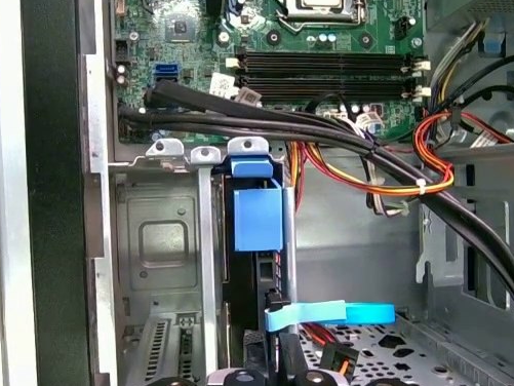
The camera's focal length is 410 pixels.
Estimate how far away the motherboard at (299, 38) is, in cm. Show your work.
Real size ~ 24.5 cm
Edge pixels: (114, 38), (422, 38)
Size in pixels = 422 - 114 = 308 px
Depth = focal length * real size / size in pixels = 410 * 24.5 / 308 = 32.6 cm
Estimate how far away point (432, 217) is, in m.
0.29
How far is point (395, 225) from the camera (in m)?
0.35
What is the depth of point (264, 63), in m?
0.31
